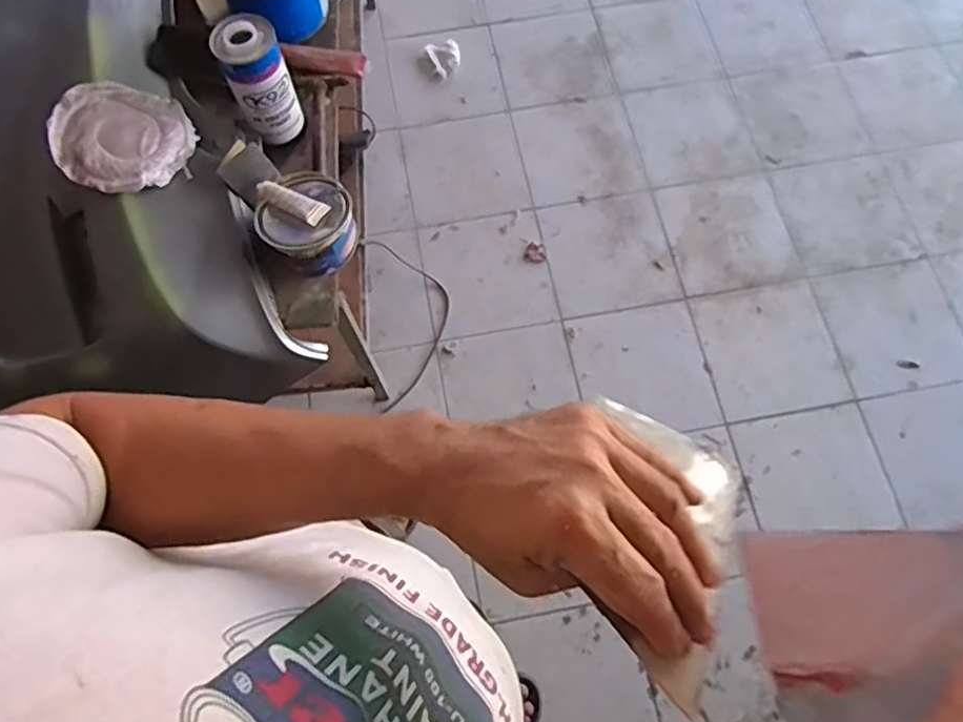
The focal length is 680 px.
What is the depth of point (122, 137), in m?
0.915
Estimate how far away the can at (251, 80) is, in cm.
97.4
